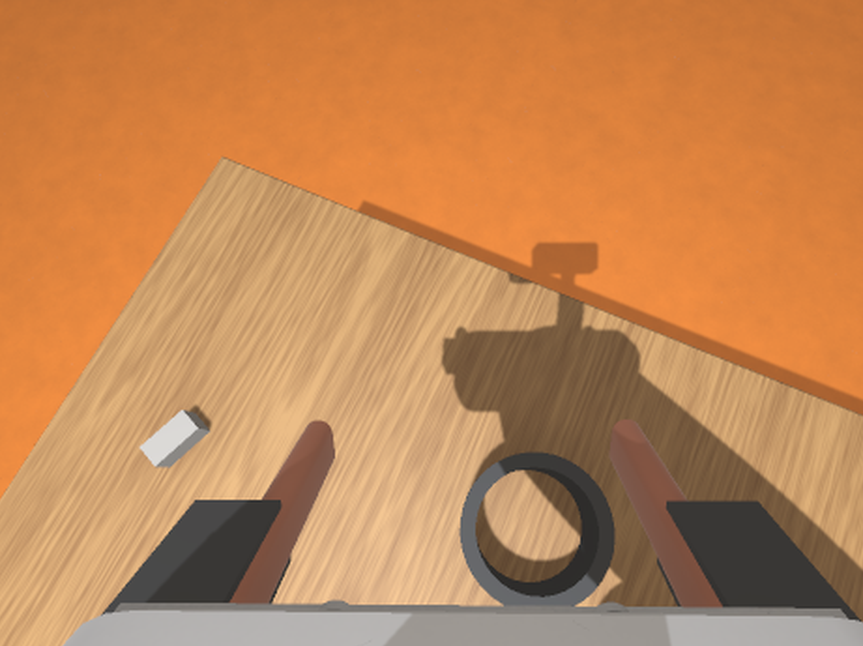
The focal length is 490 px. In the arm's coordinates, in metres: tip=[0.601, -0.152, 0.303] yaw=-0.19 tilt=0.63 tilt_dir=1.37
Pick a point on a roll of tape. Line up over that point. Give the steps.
Roll of tape: pixel (586, 555)
Spot straight below the gripper: (468, 471)
Error right in the picture ≈ 0.076 m
Error up in the picture ≈ -0.054 m
Picture right, in the arm's axes = (cos(yaw), sin(yaw)) = (cos(-0.19), sin(-0.19)) = (0.982, -0.189)
Picture up, in the arm's axes = (-sin(yaw), cos(yaw)) = (0.189, 0.982)
Move = error right · picture right + error up · picture up = 0.076 · (0.982, -0.189) + (-0.054) · (0.189, 0.982) = (0.064, -0.067) m
New position = tip + move = (0.601, -0.152) + (0.064, -0.067) = (0.665, -0.219) m
Distance to move = √(0.064² + (-0.067)²) = 0.093 m
Lined up to begin with (within 0.02 m)? 0.093 ≥ 0.02, so no
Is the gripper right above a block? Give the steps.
Block: pixel (175, 439)
Spot straight below the gripper: (468, 471)
Error right in the picture ≈ -0.211 m
Error up in the picture ≈ 0.022 m
Picture right, in the arm's axes = (cos(yaw), sin(yaw)) = (cos(-0.19), sin(-0.19)) = (0.982, -0.189)
Picture up, in the arm's axes = (-sin(yaw), cos(yaw)) = (0.189, 0.982)
Move = error right · picture right + error up · picture up = -0.211 · (0.982, -0.189) + 0.022 · (0.189, 0.982) = (-0.203, 0.061) m
New position = tip + move = (0.601, -0.152) + (-0.203, 0.061) = (0.398, -0.091) m
Distance to move = √((-0.203)² + 0.061²) = 0.212 m
Lined up (within 0.02 m)? 0.212 ≥ 0.02, so no
